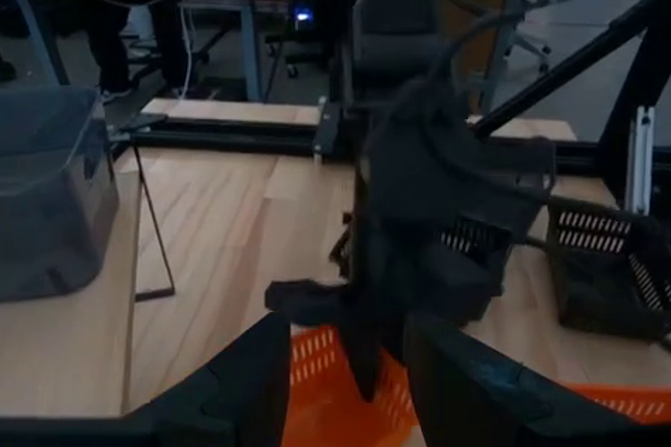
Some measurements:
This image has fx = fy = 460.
forward fingertip travel left to the orange basket at [331, 399] - 22.8cm.
Image-frame vertical shift to point the fingers at the orange basket at [331, 399] - Down.
